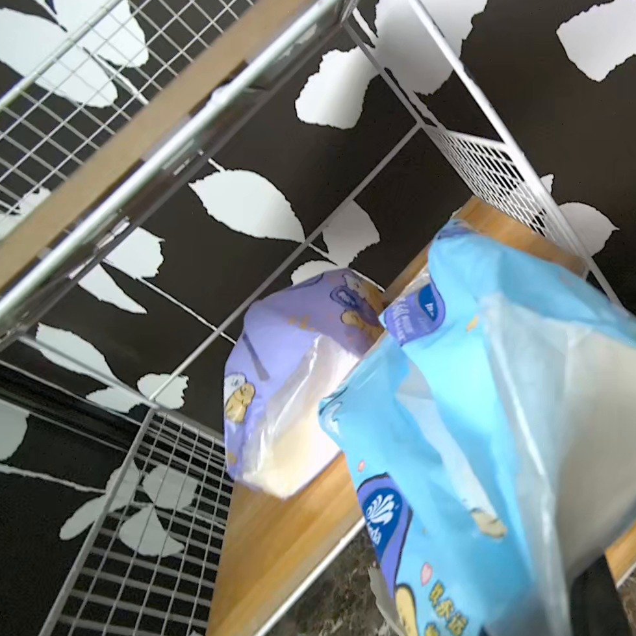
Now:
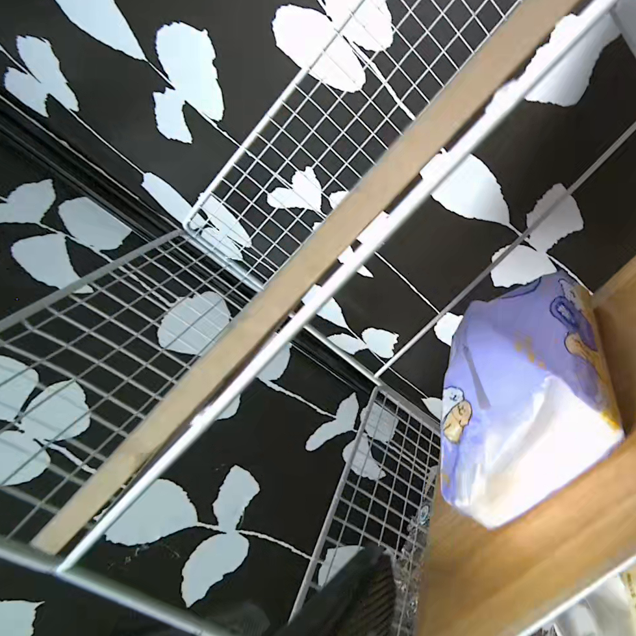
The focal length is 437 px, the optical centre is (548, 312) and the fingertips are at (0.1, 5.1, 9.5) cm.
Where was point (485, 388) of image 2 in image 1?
[264, 362]
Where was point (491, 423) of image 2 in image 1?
[272, 394]
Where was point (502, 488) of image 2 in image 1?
[290, 447]
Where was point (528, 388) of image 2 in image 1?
[301, 350]
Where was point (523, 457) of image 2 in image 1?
[307, 415]
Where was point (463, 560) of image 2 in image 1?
[257, 539]
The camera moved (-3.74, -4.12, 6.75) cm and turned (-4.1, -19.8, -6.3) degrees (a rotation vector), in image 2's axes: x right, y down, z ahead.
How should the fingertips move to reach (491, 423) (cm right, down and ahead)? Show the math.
Same point in image 1: (272, 394)
Lens distortion: small
With the camera's turn undone = (272, 394) rotated by (4.1, 19.8, 6.3) degrees = (448, 334)
Parallax in y = 334 - 423 = -89 px
Pixels from centre = 334 - 312 = 22 px
Depth = (focal length * move down - pixels from centre * move ahead) / parallax = (437 * (-4.12) - 22 * 6.75) / (-89) = (-1800.44 - 148.5) / (-89) = -1948.94 / (-89) = 21.9 cm
Right of the camera: about -2.9 cm
Down from the camera: about 5.2 cm
Offset = (right, down, depth) - fingertips = (-2.9, 5.2, 21.9) - (0.1, 5.1, 9.5) = (-3.0, 0.1, 12.4) cm
Would closing now pinch that exact spot? no
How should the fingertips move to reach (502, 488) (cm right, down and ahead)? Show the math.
Same point in image 1: (290, 447)
Lens distortion: small
With the camera's turn undone = (290, 447) rotated by (4.1, 19.8, 6.3) degrees = (458, 381)
Parallax in y = 381 - 488 = -107 px
Pixels from centre = 381 - 312 = 69 px
Depth = (focal length * move down - pixels from centre * move ahead) / parallax = (437 * (-4.12) - 69 * 6.75) / (-107) = (-1800.44 - 465.75) / (-107) = -2266.19 / (-107) = 21.2 cm
Right of the camera: about -2.2 cm
Down from the camera: about 7.9 cm
Offset = (right, down, depth) - fingertips = (-2.2, 7.9, 21.2) - (0.1, 5.1, 9.5) = (-2.3, 2.8, 11.7) cm
Would closing now pinch that exact spot? no
